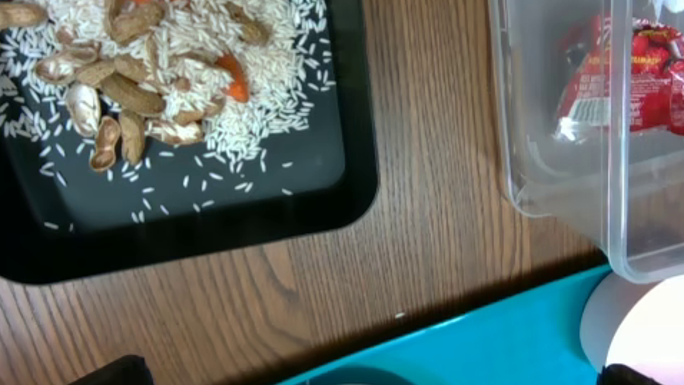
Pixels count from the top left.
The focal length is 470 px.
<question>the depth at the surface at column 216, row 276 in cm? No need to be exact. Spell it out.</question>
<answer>twenty-eight centimetres</answer>
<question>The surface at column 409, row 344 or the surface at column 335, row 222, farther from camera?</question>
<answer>the surface at column 409, row 344</answer>
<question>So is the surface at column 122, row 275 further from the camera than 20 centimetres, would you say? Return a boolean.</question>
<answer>true</answer>
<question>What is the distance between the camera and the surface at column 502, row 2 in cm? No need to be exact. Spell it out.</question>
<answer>twenty-six centimetres</answer>
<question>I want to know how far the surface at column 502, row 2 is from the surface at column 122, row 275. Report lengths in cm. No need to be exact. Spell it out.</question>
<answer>twenty-six centimetres</answer>
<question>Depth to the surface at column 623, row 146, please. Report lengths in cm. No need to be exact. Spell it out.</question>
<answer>nineteen centimetres</answer>
